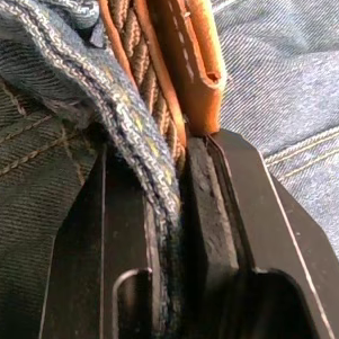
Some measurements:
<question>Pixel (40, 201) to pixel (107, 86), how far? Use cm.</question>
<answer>4.3</answer>
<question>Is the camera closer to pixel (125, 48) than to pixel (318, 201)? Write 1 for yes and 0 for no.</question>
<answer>1</answer>
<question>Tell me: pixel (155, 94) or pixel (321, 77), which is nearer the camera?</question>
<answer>pixel (155, 94)</answer>
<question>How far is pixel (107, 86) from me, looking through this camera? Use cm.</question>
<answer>6.9</answer>
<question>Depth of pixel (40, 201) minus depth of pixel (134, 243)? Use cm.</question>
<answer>3.9</answer>
